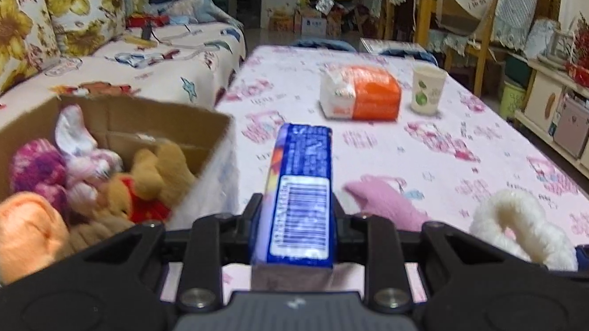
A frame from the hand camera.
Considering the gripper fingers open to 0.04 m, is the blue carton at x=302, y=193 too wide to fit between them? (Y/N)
N
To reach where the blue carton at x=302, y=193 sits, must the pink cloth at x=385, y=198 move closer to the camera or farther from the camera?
closer
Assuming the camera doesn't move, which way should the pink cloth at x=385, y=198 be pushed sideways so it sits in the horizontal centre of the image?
left
